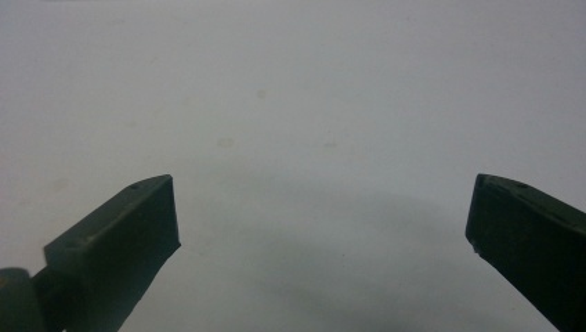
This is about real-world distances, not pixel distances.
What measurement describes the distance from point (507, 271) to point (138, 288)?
95mm

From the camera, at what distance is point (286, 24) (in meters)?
0.237

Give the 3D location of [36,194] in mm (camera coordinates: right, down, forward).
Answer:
(-135, 15, 157)

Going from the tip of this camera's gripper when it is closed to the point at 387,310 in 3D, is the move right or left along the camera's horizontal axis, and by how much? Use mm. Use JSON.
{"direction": "right", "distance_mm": 30}

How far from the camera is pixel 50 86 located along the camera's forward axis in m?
0.206

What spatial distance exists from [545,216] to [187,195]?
0.462 feet

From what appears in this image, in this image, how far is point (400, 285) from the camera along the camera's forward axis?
0.127m

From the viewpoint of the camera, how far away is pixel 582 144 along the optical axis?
165 millimetres

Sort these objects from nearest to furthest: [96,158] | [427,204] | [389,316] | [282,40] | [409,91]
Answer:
[389,316]
[427,204]
[96,158]
[409,91]
[282,40]

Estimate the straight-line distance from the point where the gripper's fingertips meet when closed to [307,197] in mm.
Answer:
40

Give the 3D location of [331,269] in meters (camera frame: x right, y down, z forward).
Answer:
(0.017, 0.045, 0.131)

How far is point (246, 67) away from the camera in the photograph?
0.209 metres

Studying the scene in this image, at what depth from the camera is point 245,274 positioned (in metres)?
0.131

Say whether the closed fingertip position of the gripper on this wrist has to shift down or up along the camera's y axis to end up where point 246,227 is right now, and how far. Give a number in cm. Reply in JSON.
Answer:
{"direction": "down", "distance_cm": 2.1}

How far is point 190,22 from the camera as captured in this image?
244mm

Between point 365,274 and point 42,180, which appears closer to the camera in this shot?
point 365,274

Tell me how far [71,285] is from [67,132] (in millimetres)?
162

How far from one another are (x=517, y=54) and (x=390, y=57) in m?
0.089

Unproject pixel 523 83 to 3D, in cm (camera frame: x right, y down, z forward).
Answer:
(15.0, -5.4, 19.3)

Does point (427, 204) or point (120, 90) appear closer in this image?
point (427, 204)

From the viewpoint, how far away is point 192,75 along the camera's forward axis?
20.6 cm

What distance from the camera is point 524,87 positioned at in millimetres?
191

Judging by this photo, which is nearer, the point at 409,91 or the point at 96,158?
the point at 96,158

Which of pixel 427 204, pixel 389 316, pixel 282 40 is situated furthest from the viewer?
pixel 282 40

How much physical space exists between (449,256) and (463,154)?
6.1 centimetres

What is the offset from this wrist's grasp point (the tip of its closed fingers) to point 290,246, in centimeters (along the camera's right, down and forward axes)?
(-0.9, 2.9, 2.5)

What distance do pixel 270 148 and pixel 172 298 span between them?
0.286ft
